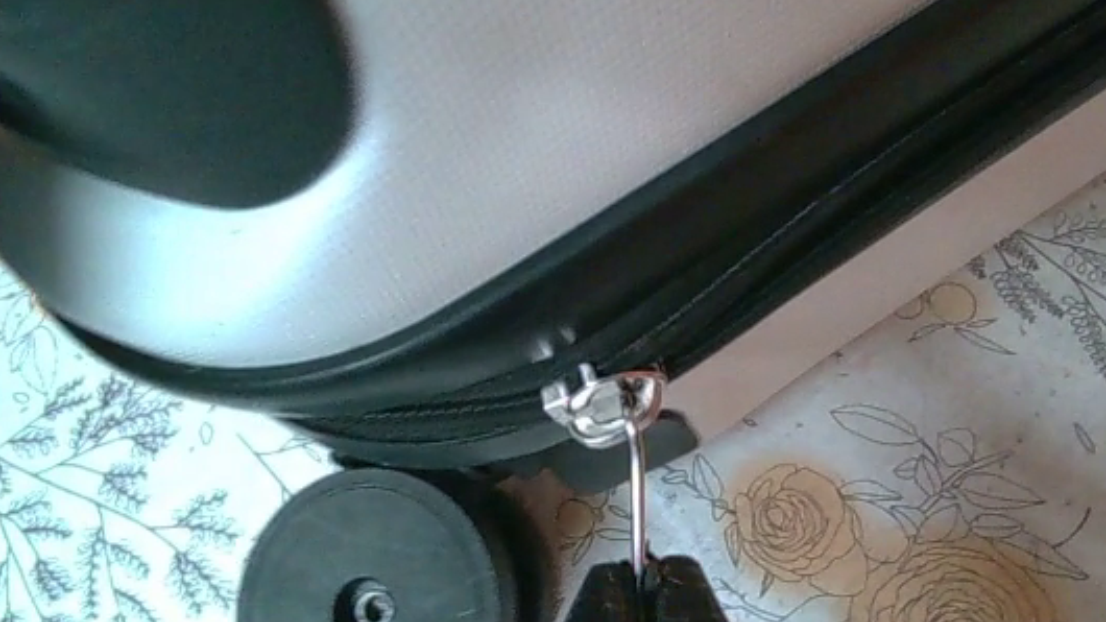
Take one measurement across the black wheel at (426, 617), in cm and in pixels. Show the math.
Real size ≈ 6.7 cm
Edges: (238, 617), (545, 617)
Size in the image = 545 − 238 = 307 px
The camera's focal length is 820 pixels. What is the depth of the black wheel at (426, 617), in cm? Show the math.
Distance = focal length × real size ÷ size in the image = 820 × 6.7 ÷ 307 = 17.9 cm
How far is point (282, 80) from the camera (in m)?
0.063
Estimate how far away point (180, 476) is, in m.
0.229
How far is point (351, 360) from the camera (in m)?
0.086
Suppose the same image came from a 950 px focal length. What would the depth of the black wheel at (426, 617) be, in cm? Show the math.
Distance = focal length × real size ÷ size in the image = 950 × 6.7 ÷ 307 = 20.7 cm
